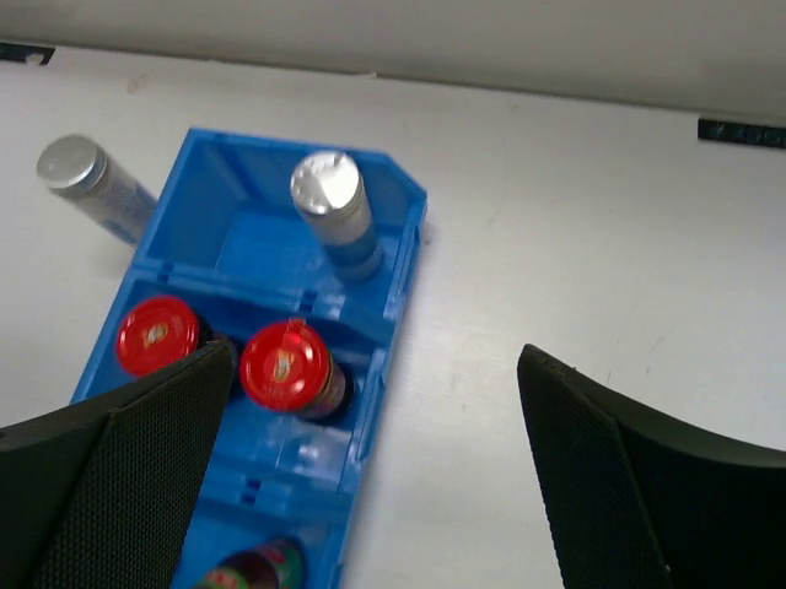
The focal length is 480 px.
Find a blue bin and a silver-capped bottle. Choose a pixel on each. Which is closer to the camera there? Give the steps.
Blue bin: at (227, 246), depth ≈ 54.8 cm
Silver-capped bottle: at (326, 187), depth ≈ 38.2 cm
Depths: 38.2 < 54.8
Closer: silver-capped bottle
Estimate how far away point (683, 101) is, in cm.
55.7
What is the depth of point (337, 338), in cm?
44.7
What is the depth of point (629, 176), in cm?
52.9
